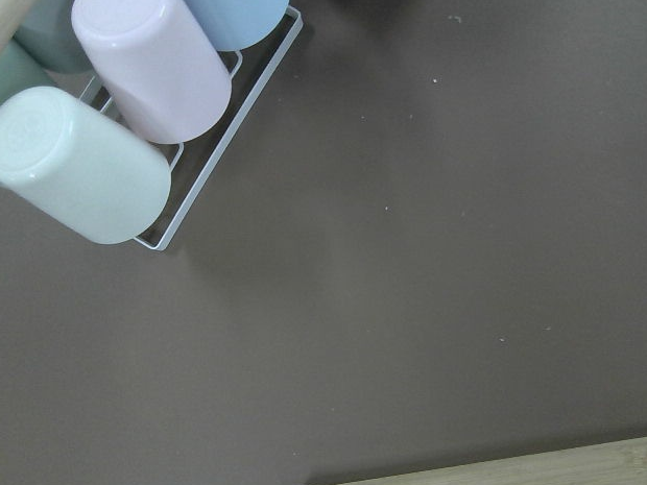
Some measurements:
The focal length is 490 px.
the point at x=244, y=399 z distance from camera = 15.2 inches
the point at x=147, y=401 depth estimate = 15.5 inches
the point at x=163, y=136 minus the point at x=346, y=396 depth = -2.6 inches
